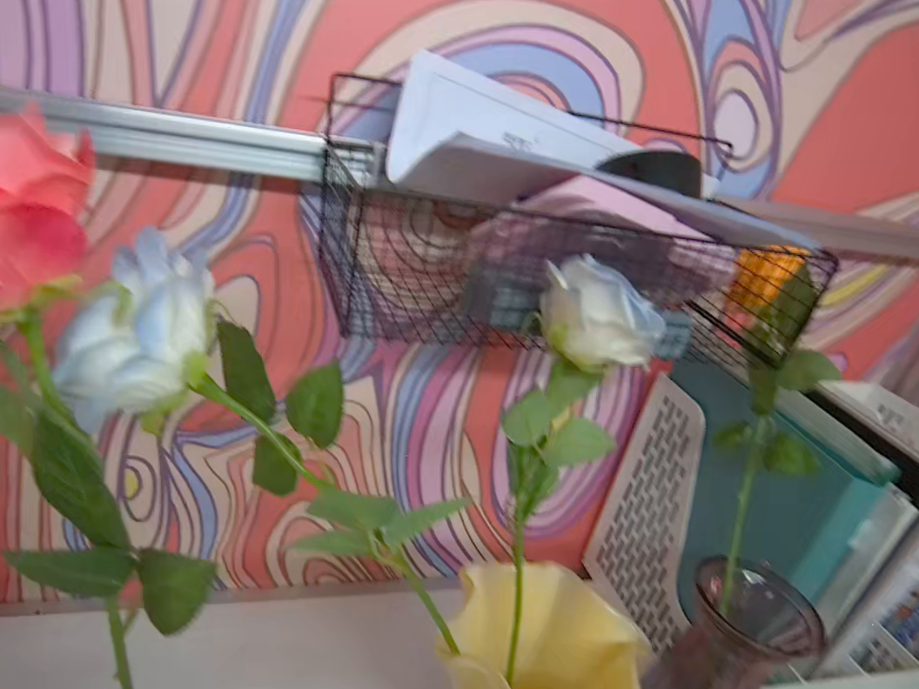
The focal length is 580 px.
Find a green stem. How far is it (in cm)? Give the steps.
Position in the image: (760, 428)
Endpoints: (723, 610), (762, 416)
Apparent size = √((762 - 723)² + (610 - 416)²) = 198 px
Physical size ≈ 16.1 cm
Distance from the camera = focal length × physical size / apparent size = 580 × 16.1 / 198 = 47.2 cm
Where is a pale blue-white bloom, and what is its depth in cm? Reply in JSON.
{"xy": [133, 344], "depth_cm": 20.3}
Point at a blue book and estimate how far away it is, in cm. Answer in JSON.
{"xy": [807, 515], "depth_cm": 49.1}
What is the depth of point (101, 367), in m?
0.20
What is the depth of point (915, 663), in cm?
61.5
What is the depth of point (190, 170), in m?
0.48
